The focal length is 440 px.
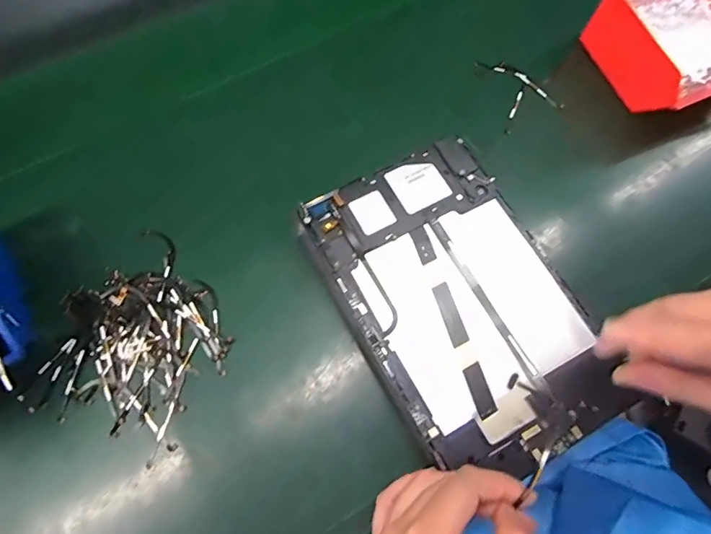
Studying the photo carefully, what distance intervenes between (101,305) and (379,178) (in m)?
0.245

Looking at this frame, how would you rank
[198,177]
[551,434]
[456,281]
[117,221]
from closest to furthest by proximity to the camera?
[551,434], [456,281], [117,221], [198,177]

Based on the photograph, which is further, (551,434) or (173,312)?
(173,312)

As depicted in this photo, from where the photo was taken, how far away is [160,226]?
44.9 cm

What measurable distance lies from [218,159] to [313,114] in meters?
0.118

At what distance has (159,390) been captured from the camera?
327 mm

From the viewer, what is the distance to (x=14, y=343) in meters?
0.291

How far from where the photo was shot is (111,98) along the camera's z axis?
440 millimetres

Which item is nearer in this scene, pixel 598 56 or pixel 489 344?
pixel 489 344

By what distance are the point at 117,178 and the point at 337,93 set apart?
24.9 cm

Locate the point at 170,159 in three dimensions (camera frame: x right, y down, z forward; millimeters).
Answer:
(-195, -114, 467)

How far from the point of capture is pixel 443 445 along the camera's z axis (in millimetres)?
295

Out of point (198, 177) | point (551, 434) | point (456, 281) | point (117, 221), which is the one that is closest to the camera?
point (551, 434)

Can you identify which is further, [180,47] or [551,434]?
[180,47]

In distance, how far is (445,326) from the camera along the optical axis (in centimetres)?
32.4

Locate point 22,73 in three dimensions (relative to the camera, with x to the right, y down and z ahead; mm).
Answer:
(-306, -178, 407)

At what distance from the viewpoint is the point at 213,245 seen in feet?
1.550

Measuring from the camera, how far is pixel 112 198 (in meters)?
0.428

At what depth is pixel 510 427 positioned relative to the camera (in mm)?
298

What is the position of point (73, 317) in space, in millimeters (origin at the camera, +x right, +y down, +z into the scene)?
(-222, 39, 348)

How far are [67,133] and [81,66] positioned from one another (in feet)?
0.230

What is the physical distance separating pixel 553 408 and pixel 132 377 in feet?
1.001

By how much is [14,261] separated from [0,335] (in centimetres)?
8.4
